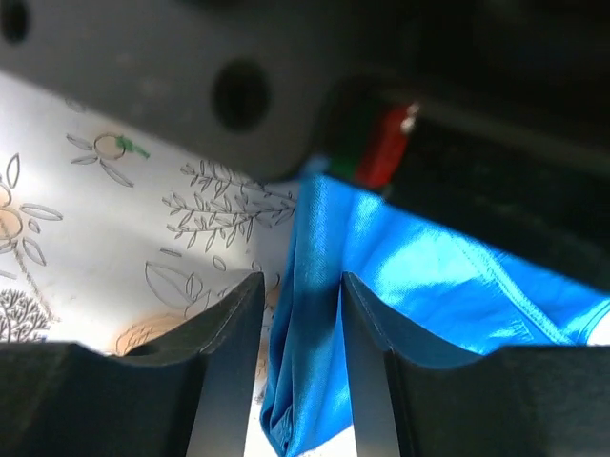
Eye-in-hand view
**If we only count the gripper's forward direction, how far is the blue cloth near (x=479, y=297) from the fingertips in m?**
0.022 m

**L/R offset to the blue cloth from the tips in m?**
0.096 m right

